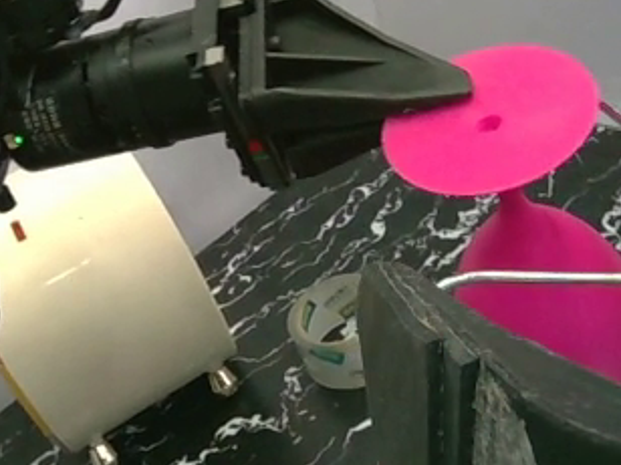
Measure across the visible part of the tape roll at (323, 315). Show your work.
Real size ≈ 9.7 cm
Opposite edges: (322, 280), (328, 386)
Size in the image = √((328 - 322)² + (386 - 280)²) = 106 px
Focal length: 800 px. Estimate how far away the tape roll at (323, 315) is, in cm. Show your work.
Depth = focal length × real size / size in the image = 800 × 9.7 / 106 = 73.2 cm
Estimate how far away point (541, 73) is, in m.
0.283
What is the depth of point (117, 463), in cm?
70.7
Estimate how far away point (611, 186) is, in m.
0.746
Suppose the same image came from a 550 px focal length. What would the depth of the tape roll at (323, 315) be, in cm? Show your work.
Depth = focal length × real size / size in the image = 550 × 9.7 / 106 = 50.3 cm
